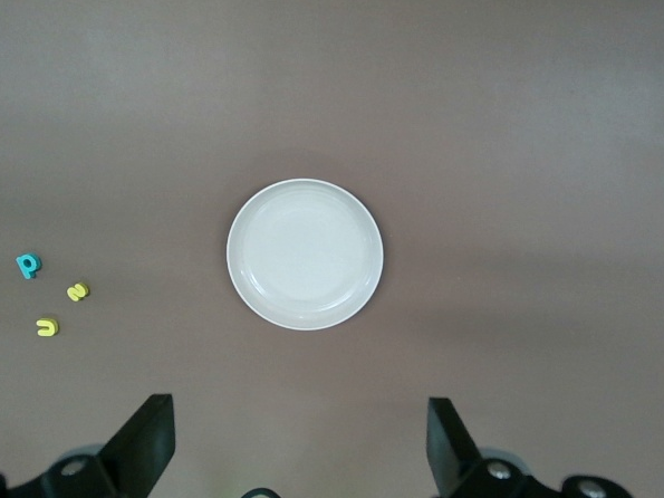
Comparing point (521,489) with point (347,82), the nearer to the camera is point (521,489).
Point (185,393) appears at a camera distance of 24.7 inches.
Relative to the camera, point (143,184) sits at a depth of 21.9 inches.
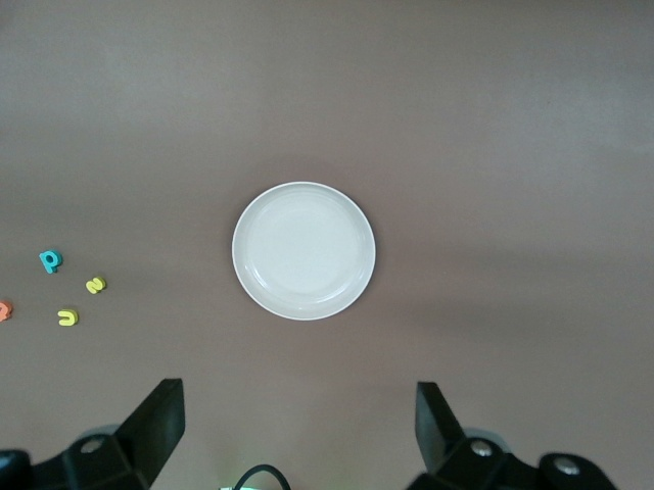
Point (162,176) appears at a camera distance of 21.7 inches.
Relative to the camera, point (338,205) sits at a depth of 21.4 inches.
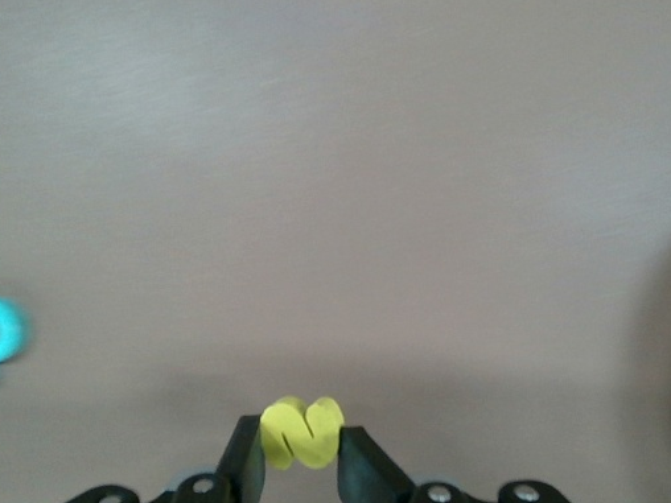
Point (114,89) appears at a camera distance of 7.8 inches.
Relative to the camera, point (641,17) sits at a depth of 8.3 inches.
